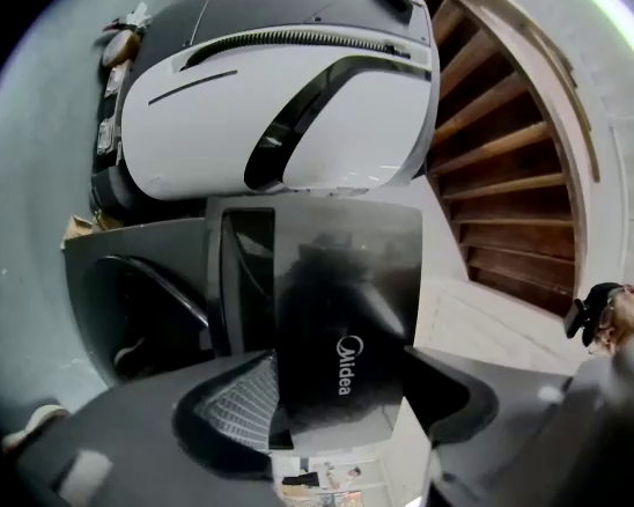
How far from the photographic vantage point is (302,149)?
1.185 feet

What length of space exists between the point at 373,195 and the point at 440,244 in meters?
0.90

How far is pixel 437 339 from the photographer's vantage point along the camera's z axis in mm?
2158

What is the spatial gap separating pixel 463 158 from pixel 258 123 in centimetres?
142.3

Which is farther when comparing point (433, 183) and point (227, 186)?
point (433, 183)

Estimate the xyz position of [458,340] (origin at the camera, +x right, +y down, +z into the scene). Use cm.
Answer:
(187.6, 116.6, 170.5)

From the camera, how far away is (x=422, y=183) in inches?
57.97

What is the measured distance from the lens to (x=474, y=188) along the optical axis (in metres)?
0.98

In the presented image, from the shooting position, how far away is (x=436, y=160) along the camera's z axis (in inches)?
49.10

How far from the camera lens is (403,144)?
1.119 feet

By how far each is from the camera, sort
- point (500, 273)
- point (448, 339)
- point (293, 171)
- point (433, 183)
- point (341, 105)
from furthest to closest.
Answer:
point (448, 339) > point (433, 183) > point (500, 273) > point (293, 171) > point (341, 105)

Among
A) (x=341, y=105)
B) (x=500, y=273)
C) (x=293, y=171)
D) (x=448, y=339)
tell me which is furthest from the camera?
(x=448, y=339)

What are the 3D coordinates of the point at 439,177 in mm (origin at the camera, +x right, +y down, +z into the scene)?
(1187, -786, 1421)

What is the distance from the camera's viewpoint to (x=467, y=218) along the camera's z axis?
122.3cm

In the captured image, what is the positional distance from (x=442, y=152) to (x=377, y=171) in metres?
1.35

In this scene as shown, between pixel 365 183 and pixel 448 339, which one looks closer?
pixel 365 183

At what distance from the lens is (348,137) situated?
34.4cm

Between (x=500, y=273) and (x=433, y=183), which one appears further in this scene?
(x=433, y=183)

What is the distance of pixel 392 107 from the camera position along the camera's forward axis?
0.30m

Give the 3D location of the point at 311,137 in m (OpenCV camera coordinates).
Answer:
(-0.017, -0.250, 0.343)

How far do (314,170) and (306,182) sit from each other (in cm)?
6.1

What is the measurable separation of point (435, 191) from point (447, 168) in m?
0.30

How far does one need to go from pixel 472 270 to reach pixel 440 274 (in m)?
0.41
